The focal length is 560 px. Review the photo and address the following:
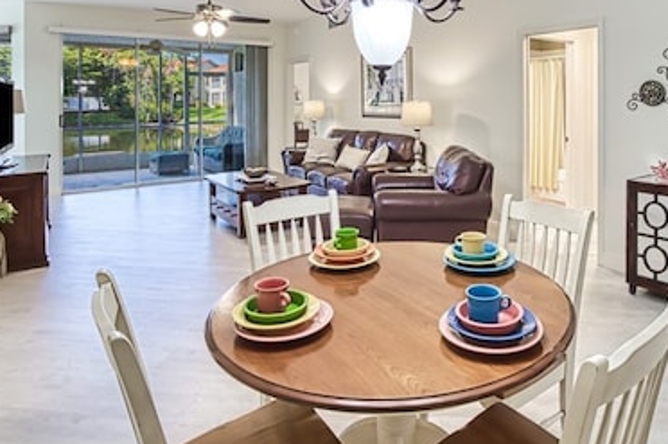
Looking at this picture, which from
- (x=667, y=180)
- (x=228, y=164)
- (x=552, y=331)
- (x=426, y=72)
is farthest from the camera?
(x=228, y=164)

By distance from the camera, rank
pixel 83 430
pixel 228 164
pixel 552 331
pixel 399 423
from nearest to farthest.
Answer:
pixel 552 331
pixel 399 423
pixel 83 430
pixel 228 164

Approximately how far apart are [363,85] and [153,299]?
486 centimetres

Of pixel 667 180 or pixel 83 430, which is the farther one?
pixel 667 180

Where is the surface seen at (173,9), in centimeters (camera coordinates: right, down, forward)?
(-232, -310, 811)

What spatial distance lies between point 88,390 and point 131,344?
6.49 ft

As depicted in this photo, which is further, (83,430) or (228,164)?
(228,164)

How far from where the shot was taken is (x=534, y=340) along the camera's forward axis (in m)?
1.43

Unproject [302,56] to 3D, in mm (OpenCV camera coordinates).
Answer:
(-520, -2811, 9369)

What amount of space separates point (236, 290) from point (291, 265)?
31 centimetres

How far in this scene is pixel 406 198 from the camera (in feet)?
16.1

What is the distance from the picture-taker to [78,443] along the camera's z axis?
252 centimetres

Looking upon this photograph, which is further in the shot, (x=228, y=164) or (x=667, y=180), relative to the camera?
(x=228, y=164)

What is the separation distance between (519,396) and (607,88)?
10.8 ft

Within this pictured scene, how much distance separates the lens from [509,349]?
4.55 feet

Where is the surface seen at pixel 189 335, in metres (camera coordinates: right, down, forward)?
(-0.85, 0.65, 3.52)

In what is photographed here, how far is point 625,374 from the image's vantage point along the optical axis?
100 cm

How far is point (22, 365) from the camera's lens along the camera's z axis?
323cm

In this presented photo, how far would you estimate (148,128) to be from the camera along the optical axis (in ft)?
30.6

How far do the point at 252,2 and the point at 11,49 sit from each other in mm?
3559

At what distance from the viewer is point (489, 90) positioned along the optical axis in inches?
221

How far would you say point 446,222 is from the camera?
16.2ft

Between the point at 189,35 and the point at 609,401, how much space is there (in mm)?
9100
